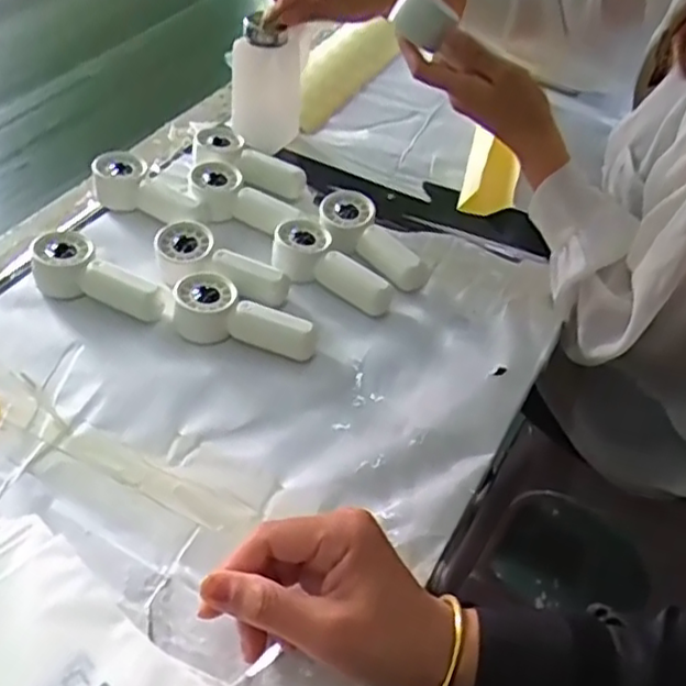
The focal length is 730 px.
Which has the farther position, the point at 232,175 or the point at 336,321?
the point at 232,175

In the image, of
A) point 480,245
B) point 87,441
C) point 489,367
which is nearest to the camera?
point 87,441

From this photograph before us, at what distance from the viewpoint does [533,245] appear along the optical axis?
65.6cm

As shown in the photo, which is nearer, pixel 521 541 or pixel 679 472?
pixel 679 472

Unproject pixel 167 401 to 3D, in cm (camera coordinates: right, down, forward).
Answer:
(-12.2, 4.1, 51.2)

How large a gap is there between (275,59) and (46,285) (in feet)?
0.992

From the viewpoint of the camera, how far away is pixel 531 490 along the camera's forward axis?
3.085 feet

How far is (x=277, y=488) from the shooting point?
47.6cm

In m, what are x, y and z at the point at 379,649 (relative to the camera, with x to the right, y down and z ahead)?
(0.018, 0.147, 0.351)

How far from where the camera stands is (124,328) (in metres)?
0.557

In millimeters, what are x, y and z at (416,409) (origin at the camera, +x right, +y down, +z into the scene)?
(53, 48, 527)

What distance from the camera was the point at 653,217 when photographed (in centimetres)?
51.4

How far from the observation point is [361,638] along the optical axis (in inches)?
13.72

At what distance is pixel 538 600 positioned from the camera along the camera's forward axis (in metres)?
1.227

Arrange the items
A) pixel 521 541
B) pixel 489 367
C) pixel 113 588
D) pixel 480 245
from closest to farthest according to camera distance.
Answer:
1. pixel 113 588
2. pixel 489 367
3. pixel 480 245
4. pixel 521 541

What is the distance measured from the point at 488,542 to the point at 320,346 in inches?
23.92

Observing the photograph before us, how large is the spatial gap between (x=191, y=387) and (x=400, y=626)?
0.238 m

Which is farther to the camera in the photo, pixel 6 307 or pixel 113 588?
pixel 6 307

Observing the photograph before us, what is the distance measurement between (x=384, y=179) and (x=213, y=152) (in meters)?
0.169

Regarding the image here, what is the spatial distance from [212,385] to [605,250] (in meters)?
0.314

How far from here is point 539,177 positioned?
0.640 meters

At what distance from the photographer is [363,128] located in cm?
78.8

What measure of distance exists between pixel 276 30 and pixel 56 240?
0.921 feet
